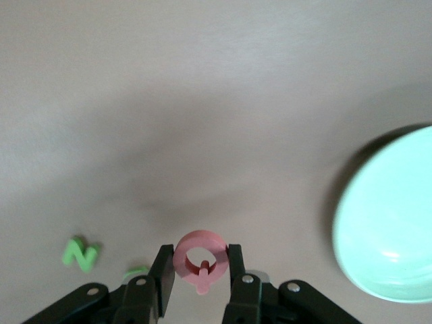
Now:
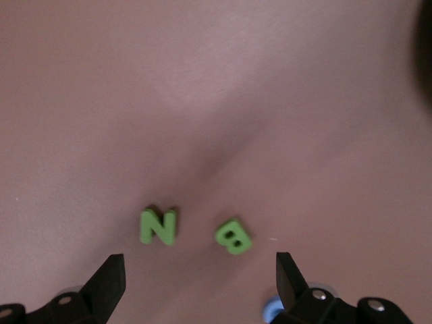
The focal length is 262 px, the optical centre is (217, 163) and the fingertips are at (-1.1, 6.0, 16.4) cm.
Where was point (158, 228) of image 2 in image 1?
[79, 256]
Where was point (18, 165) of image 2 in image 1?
out of view
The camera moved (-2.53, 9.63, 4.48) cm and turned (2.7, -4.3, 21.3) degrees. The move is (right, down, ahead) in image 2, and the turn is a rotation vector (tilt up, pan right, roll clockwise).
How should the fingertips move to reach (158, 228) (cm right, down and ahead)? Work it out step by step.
In image 1: (79, 256)
Lens distortion: small
Without the rotation = (79, 256) rotated by (-2.7, 4.3, -21.3) degrees = (144, 307)
Disparity in y = 307 - 228 = 79 px
Pixels from centre = 307 - 163 = 144 px
Depth = (focal length · move down - pixels from centre · move ahead) / disparity = (262 · 9.63 - 144 · 4.48) / 79 = (2523.06 - 645.12) / 79 = 1877.94 / 79 = 23.8 cm
Right of the camera = (x - centre x) · depth / focal length = (158 - 217) · 23.8 / 262 = -5.4 cm
Down from the camera = (y - centre y) · depth / focal length = (228 - 163) · 23.8 / 262 = 5.9 cm
From the fingertips = (right, down, depth) - fingertips = (-5.4, 5.9, 23.8) - (-1.1, 6.0, 16.4) = (-4.3, -0.1, 7.4) cm
Between the fingers? no
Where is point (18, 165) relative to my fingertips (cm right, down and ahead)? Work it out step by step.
In image 1: out of view, so can't triangulate
Depth ≈ 22.1 cm
Right of the camera ≈ -17.0 cm
Down from the camera ≈ 0.2 cm
From the fingertips = (right, down, depth) - fingertips = (-17.0, 0.2, 22.1) - (-1.1, 6.0, 16.4) = (-15.9, -5.8, 5.7) cm
Between the fingers? no
